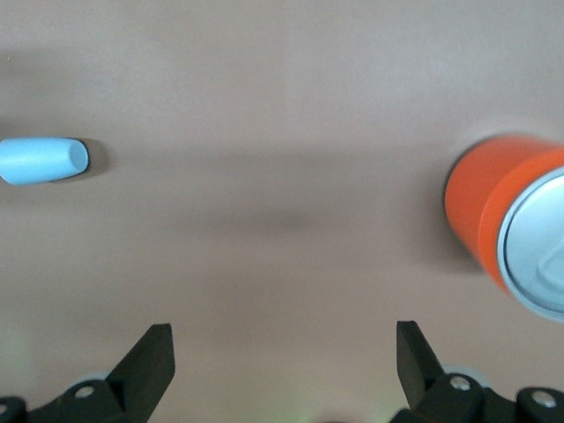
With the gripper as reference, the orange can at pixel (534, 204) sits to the right.
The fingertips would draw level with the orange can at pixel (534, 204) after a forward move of 20.4 cm.
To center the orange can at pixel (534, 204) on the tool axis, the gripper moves 23.0 cm right and 2.1 cm up.
